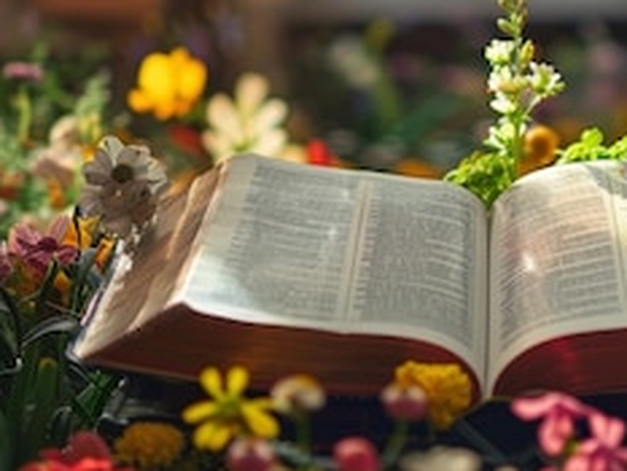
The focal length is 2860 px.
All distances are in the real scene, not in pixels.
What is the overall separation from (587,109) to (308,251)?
4845 mm

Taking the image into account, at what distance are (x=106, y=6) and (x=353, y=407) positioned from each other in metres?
5.39

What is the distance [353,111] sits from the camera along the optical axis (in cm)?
654

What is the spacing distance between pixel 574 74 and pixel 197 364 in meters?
5.34

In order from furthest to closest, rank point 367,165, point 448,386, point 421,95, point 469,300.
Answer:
point 421,95
point 367,165
point 469,300
point 448,386

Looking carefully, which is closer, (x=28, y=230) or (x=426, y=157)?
(x=28, y=230)

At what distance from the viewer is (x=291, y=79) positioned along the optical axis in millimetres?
7300

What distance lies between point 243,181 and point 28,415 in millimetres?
281

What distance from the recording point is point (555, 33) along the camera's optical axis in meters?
7.88

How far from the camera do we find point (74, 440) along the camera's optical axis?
1.56 meters

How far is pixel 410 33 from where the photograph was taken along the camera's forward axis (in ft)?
25.8

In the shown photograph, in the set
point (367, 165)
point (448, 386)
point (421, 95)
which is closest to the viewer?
point (448, 386)

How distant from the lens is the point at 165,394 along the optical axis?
5.55 feet

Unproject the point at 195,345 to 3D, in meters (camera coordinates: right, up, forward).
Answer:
(-0.07, -0.06, 1.65)

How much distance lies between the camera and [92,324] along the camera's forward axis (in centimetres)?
177

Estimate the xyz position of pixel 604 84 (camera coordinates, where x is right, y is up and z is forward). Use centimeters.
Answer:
(69, 36, 673)

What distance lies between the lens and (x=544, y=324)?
65.1 inches

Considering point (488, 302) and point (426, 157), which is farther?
point (426, 157)

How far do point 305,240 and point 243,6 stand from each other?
5.48 meters

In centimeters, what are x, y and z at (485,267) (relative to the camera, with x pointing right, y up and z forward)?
(11, -2, 186)

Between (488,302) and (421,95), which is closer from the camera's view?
(488,302)

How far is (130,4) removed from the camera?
7.01 metres

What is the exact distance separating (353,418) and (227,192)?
278mm
